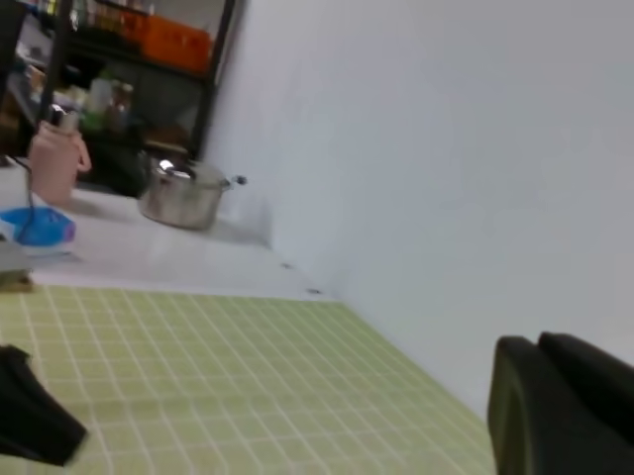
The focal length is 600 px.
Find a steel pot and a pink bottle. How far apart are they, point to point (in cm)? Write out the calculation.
Steel pot: at (183, 194), depth ≈ 142.4 cm
Pink bottle: at (55, 157), depth ≈ 130.8 cm
Difference in the image plane ≈ 25.8 cm
Depth difference = 142.4 - 130.8 = 11.6 cm
Straight-line distance = √(difference in the image plane² + depth difference²) = √(25.8² + 11.6²) = 28.3 cm
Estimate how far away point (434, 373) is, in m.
1.058
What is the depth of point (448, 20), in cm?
111.8
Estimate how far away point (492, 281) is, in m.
0.974
